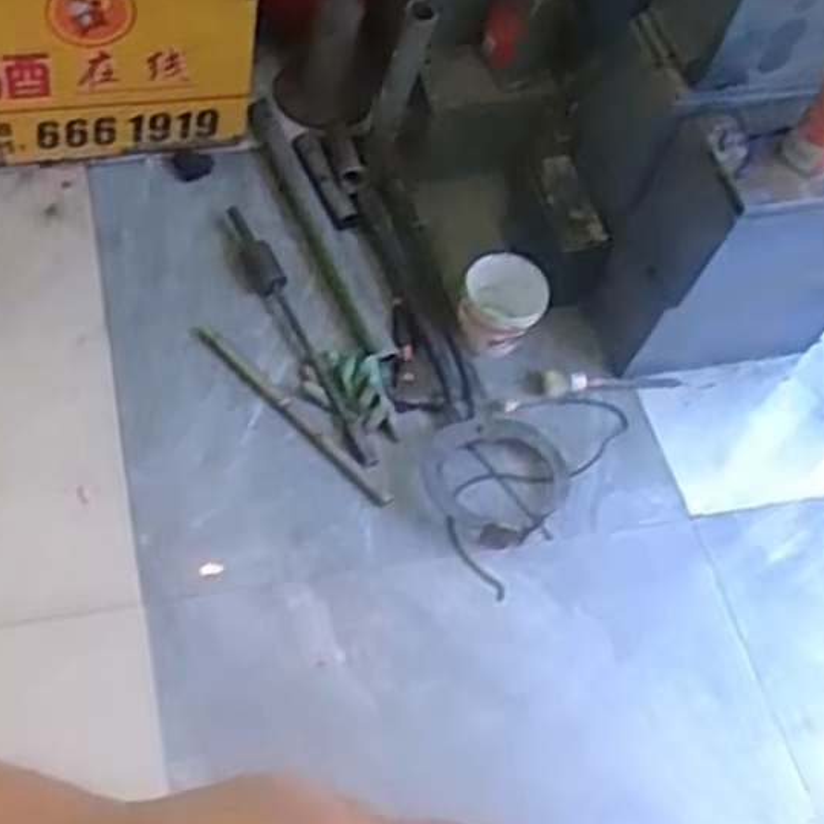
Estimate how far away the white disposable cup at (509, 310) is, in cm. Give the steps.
Endpoints: (500, 251), (500, 356)
Actual span: about 15.8 cm
Apparent span = 356 - 251 = 105 px
Focal length: about 1070 px
Depth = focal length * actual span / apparent span = 1070 * 15.8 / 105 = 161.0 cm
